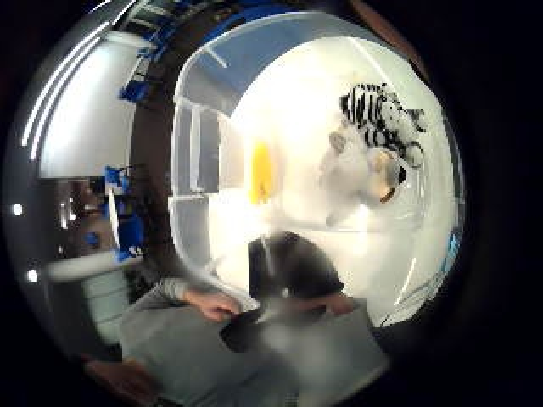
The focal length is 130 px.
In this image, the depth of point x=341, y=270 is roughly 18.5cm.
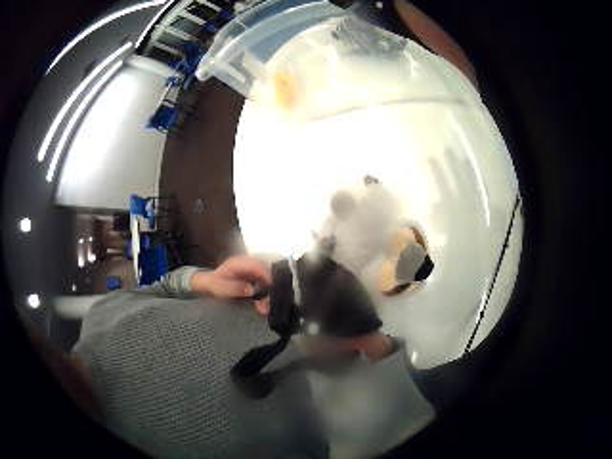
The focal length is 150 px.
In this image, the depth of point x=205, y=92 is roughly 215.2cm.
